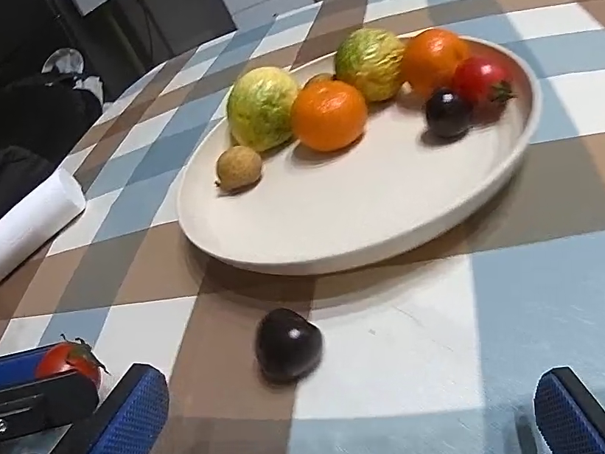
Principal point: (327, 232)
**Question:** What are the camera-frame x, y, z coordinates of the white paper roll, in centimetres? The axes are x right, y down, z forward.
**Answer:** (-24.8, -3.5, 31.7)

